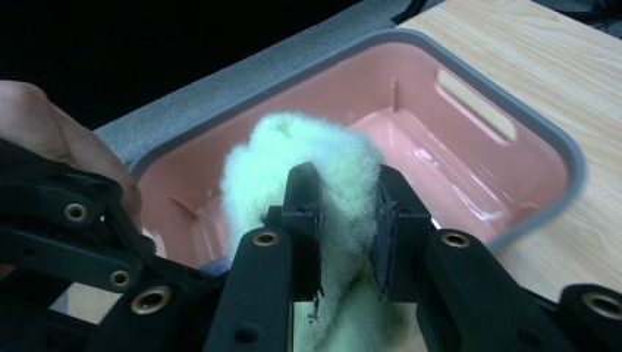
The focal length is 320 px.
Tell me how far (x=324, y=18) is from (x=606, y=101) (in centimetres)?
126.6

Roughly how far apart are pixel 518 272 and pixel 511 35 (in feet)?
0.876

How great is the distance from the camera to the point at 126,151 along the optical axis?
1221 mm

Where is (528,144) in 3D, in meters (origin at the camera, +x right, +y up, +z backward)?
(0.140, 0.021, -0.202)

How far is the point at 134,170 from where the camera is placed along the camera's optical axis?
244 millimetres

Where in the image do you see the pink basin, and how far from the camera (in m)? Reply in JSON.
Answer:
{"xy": [471, 140], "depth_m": 0.253}

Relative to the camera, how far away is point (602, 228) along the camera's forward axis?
0.229 meters

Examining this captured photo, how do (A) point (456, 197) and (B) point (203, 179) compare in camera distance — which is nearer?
(A) point (456, 197)

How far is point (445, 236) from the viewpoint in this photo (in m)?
0.072

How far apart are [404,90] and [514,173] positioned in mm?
124

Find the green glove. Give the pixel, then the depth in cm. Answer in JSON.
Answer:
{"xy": [348, 194], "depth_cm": 9.2}

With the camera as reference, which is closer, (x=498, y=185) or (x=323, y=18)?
(x=498, y=185)

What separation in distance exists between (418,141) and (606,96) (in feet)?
0.555

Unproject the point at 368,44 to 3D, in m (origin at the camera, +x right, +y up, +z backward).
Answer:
(0.051, 0.113, -0.271)

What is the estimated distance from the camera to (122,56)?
106.2 centimetres

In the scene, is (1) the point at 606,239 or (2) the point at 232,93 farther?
(2) the point at 232,93

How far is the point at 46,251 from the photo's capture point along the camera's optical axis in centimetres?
8.4

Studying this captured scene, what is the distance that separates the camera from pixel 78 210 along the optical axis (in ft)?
0.273

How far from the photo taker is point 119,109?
3.920 ft
